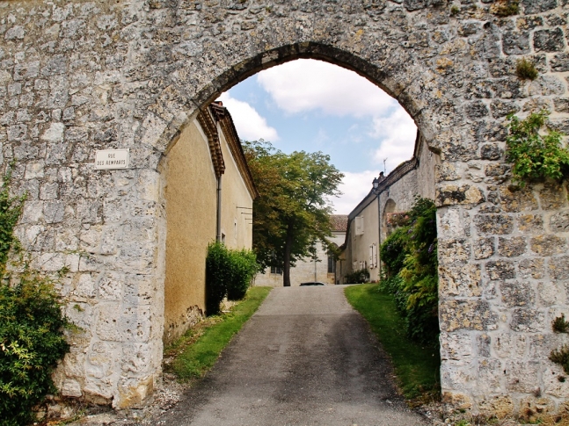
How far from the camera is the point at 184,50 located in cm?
523

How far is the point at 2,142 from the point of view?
17.8ft

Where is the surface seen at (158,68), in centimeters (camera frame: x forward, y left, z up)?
(527, 137, 158)

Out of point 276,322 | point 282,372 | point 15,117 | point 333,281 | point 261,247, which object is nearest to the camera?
point 15,117

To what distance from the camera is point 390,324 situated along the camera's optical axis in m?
9.07

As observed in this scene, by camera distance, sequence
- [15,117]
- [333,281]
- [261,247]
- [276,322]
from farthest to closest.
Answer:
1. [333,281]
2. [261,247]
3. [276,322]
4. [15,117]

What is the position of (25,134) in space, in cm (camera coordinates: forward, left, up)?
(538, 290, 88)

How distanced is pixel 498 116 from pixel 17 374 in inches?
202

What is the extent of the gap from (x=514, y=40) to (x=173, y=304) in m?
5.96

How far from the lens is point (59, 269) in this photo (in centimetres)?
511

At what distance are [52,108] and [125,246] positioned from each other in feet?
5.96

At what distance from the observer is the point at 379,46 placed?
495cm

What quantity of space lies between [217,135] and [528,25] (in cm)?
760

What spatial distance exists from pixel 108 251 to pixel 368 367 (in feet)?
12.4

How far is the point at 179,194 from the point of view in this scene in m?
8.28

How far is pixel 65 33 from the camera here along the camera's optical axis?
5.47 meters

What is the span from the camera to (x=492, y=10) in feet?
16.0

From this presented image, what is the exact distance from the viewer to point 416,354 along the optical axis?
685cm

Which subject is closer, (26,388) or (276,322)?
(26,388)

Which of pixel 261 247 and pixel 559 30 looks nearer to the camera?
pixel 559 30

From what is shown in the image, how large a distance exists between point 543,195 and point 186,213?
5957 millimetres

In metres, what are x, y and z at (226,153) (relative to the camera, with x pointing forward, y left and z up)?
(14.29, 1.71, 1.76)

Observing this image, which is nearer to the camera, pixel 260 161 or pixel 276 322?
pixel 276 322
